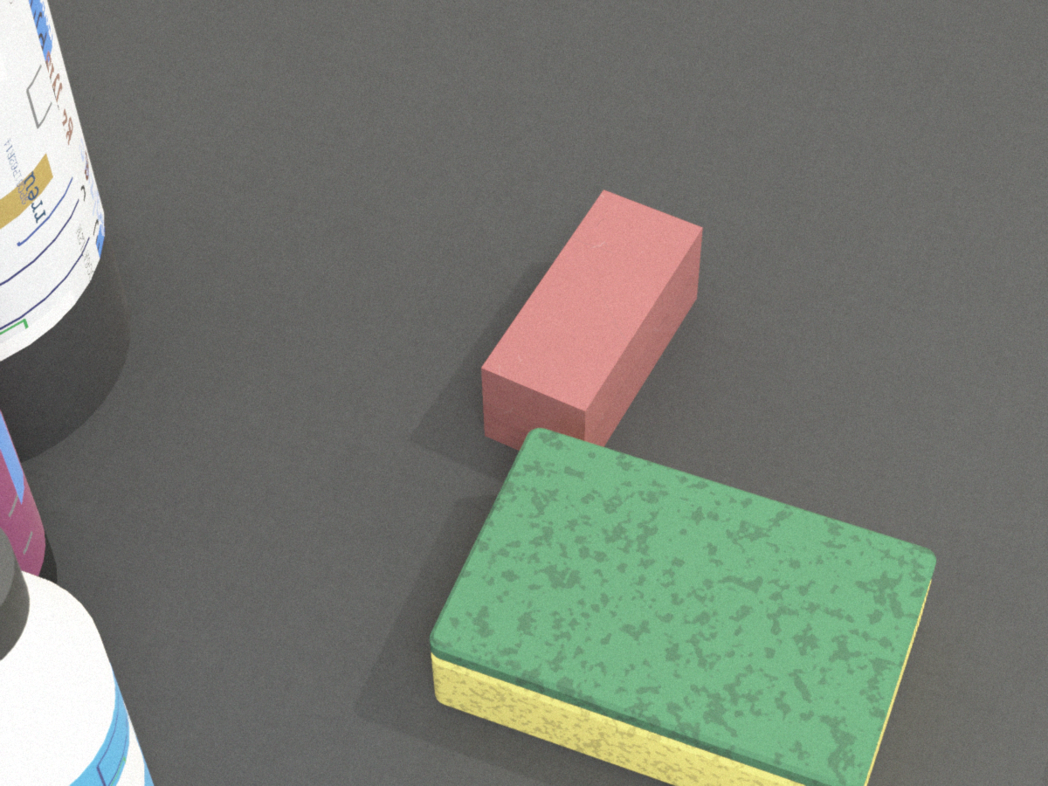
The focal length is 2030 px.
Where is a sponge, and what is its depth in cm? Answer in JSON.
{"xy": [679, 623], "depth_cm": 45.3}
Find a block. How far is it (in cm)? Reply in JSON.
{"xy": [593, 325], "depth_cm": 50.4}
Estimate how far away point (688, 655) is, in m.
0.45
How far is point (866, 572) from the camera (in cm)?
46.0
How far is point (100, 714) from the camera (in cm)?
38.5
